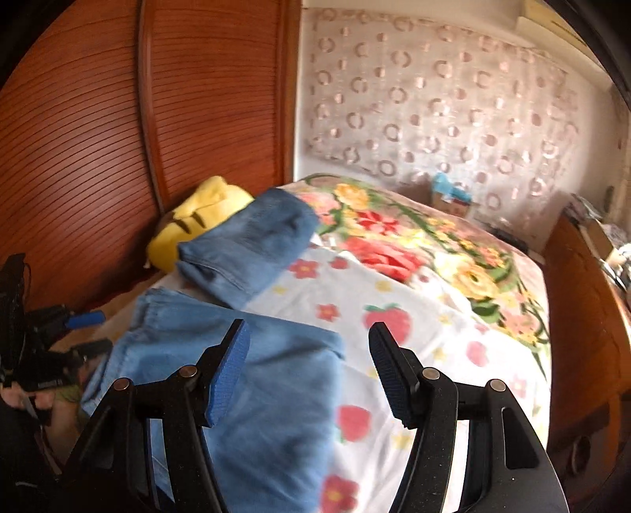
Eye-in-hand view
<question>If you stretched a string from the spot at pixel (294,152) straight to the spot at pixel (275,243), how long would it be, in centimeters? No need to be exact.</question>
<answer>211 centimeters.</answer>
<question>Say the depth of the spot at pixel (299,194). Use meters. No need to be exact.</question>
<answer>1.17 meters.</answer>
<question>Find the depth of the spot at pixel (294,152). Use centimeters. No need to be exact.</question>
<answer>224 centimeters.</answer>
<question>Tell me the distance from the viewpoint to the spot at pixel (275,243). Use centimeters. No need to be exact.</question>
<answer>42 centimeters.</answer>
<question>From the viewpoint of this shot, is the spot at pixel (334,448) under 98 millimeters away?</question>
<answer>Nope.</answer>
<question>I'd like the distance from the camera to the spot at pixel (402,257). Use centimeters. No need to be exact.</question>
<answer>92 centimeters.</answer>
